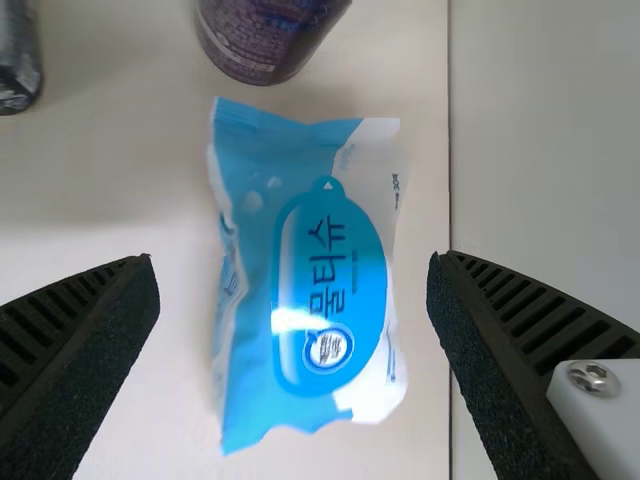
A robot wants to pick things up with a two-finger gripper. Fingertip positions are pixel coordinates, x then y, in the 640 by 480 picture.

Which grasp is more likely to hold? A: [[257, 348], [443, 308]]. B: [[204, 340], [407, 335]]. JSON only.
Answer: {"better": "B", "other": "finger_hits_object"}

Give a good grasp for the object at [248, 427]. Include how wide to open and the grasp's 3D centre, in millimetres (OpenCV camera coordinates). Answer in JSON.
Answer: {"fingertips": [[195, 277], [398, 233]], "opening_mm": 89, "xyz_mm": [-6, 6, 163]}

